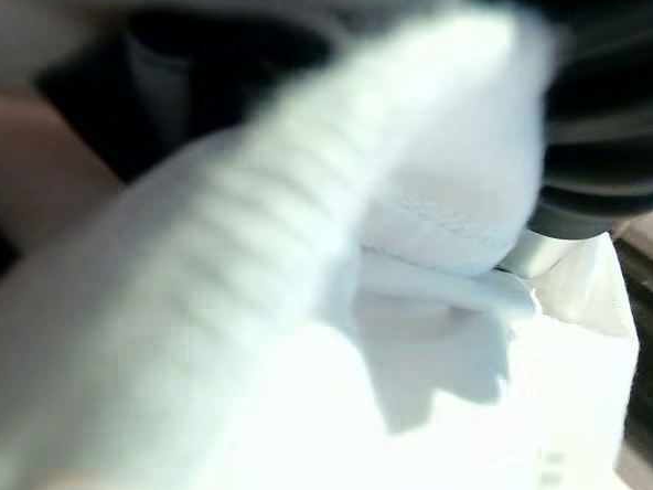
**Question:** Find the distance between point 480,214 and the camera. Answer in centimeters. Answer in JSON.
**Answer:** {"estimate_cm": 6.5}

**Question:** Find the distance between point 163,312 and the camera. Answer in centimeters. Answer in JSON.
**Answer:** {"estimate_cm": 4.8}

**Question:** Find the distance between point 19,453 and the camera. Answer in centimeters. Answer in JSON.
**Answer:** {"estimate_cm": 3.9}

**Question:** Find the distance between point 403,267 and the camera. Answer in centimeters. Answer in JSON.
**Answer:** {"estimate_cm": 7.1}

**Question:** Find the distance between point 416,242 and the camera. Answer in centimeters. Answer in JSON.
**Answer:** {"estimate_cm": 6.6}

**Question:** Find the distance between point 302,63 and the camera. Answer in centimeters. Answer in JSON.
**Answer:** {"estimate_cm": 5.2}

